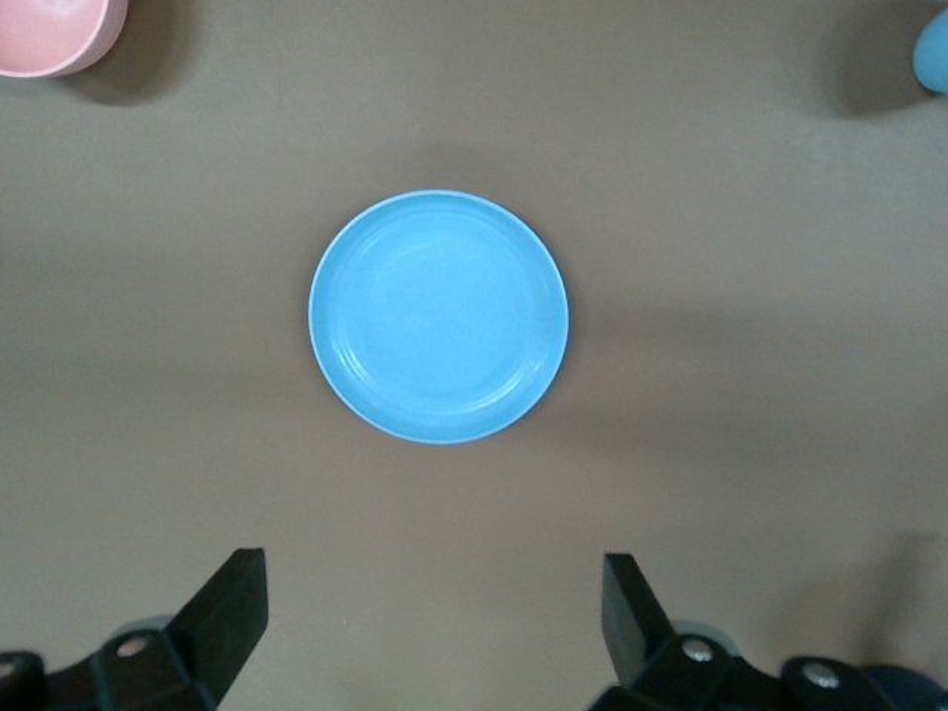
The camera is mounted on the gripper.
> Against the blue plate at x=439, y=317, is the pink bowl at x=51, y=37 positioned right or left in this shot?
Left.
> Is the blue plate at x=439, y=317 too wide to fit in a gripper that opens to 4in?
Yes.
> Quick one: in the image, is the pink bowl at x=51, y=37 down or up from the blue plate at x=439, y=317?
Up.
